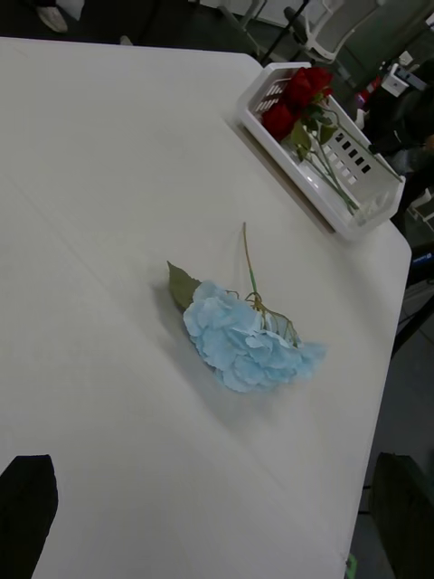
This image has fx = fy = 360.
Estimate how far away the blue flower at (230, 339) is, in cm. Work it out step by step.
Physical size ≈ 14.0 cm
Opposite edges: (184, 313), (296, 378)
Size in the image = sqrt((296 - 184)^2 + (378 - 313)^2) = 129 px
Depth = focal length * physical size / size in the image = 360 * 14.0 / 129 = 39.1 cm
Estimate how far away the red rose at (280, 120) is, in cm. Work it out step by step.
Physical size ≈ 6.3 cm
Opposite edges: (270, 109), (291, 131)
Size in the image = sqrt((291 - 270)^2 + (131 - 109)^2) = 30 px
Depth = focal length * physical size / size in the image = 360 * 6.3 / 30 = 75.6 cm
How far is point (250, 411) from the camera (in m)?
0.40
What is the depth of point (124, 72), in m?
0.57
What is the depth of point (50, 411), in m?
0.28
